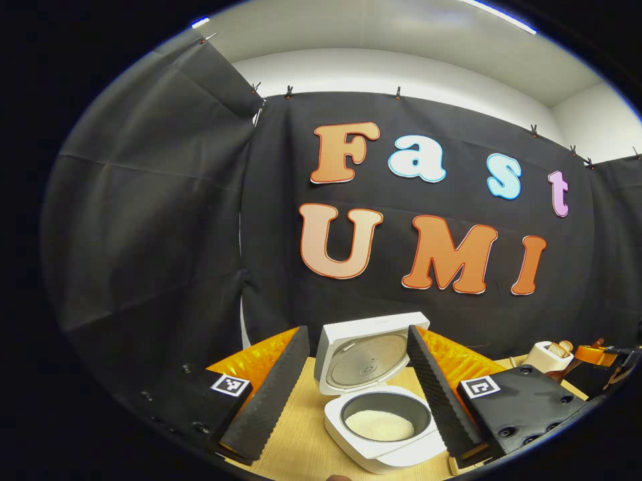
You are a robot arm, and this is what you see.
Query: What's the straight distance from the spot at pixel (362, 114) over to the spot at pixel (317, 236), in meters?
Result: ~0.632 meters
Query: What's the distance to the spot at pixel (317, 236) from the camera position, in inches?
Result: ~31.6 inches
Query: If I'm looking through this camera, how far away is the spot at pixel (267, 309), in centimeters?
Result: ~87.9 centimeters
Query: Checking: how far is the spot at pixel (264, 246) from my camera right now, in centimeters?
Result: ~86.0 centimeters
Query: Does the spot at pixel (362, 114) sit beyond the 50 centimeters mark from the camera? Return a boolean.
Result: True
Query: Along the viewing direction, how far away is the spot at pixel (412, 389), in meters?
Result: ~0.508 meters
